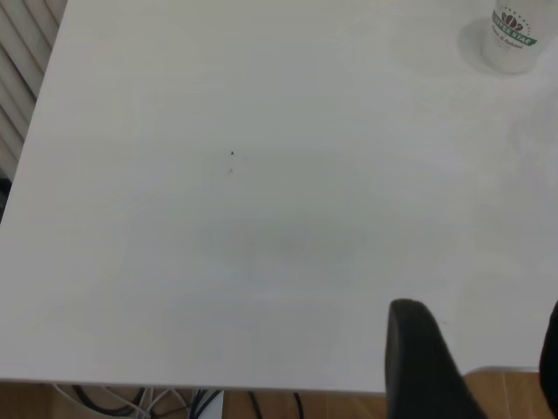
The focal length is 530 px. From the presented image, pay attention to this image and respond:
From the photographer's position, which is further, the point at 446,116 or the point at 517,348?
the point at 446,116

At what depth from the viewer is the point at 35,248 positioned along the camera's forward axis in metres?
0.53

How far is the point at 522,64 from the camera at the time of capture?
0.59 metres

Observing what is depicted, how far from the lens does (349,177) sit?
0.56 m

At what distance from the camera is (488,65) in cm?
61.8

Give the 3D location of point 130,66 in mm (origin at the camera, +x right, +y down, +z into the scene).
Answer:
(-180, -174, 626)

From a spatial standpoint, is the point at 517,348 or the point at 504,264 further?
the point at 504,264

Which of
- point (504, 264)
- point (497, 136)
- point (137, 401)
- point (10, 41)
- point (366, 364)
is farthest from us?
point (137, 401)

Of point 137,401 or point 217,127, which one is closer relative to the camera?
point 217,127

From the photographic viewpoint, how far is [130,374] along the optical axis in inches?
18.64

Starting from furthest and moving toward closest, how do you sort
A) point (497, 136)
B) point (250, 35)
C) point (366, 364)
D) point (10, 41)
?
1. point (10, 41)
2. point (250, 35)
3. point (497, 136)
4. point (366, 364)

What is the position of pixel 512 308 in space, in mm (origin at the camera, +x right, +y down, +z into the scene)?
(208, 85, 493)

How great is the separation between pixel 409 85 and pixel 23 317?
18.29 inches

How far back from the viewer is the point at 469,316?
0.49 m

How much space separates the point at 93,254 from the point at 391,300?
0.29 metres

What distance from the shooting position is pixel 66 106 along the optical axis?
23.71 inches

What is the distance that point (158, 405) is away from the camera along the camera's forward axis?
1.23 m

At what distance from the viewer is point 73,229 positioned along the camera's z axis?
21.07 inches

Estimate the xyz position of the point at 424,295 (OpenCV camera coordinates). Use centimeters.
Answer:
(13.0, 7.4, 50.0)

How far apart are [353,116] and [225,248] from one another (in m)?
0.21

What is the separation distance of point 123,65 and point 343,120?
26.5 cm

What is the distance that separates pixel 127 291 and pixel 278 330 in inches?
5.81

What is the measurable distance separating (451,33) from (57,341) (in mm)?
542
